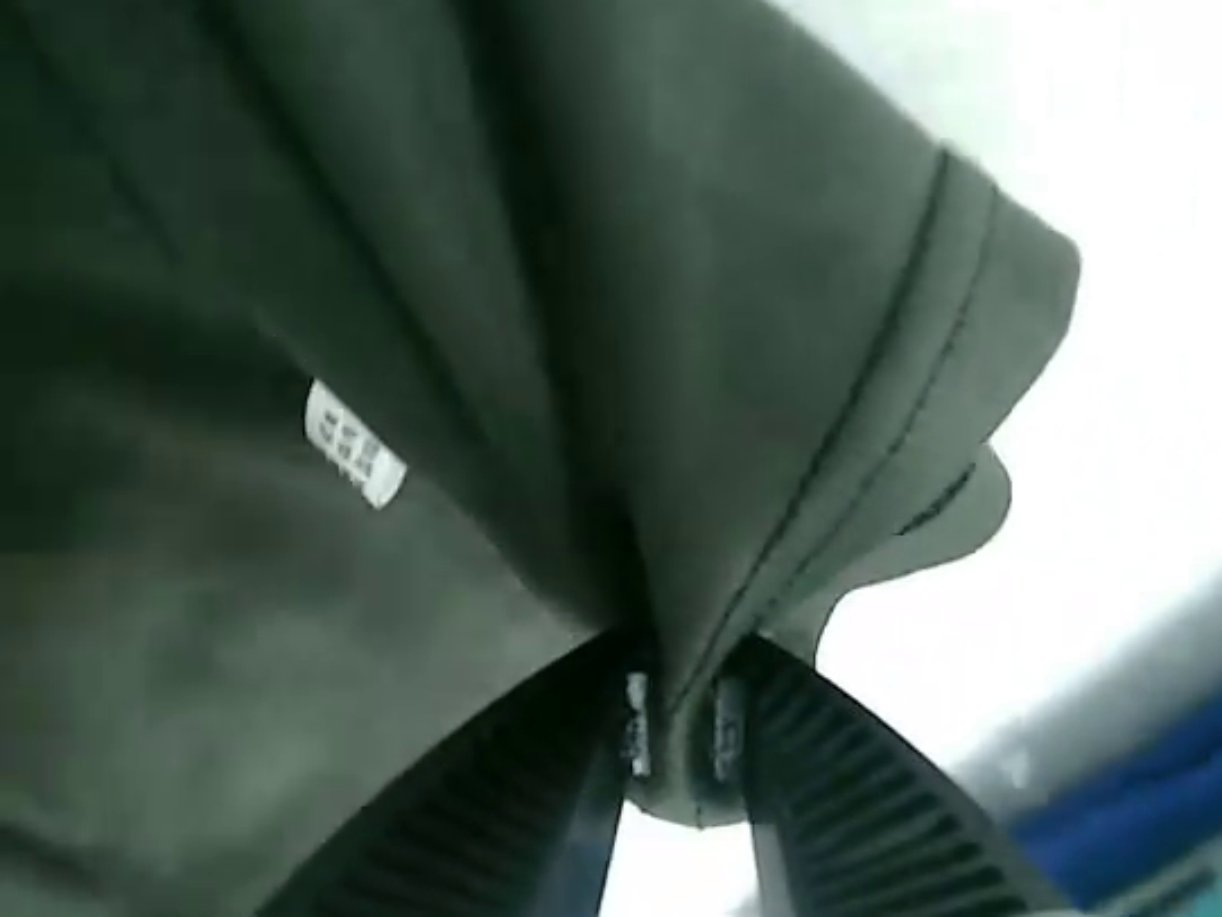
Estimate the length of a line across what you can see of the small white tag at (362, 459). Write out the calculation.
Actual size ≈ 1.9 cm
Endpoints: (305, 402), (396, 493)
Size in the image = √((396 - 305)² + (493 - 402)²) = 129 px
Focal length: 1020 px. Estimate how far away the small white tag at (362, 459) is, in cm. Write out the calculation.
Depth = focal length × actual size / size in the image = 1020 × 1.9 / 129 = 15.0 cm
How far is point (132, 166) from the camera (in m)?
0.137
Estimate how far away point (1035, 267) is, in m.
0.138
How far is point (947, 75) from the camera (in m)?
0.128
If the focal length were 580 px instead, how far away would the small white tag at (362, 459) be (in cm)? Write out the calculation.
Depth = focal length × actual size / size in the image = 580 × 1.9 / 129 = 8.5 cm
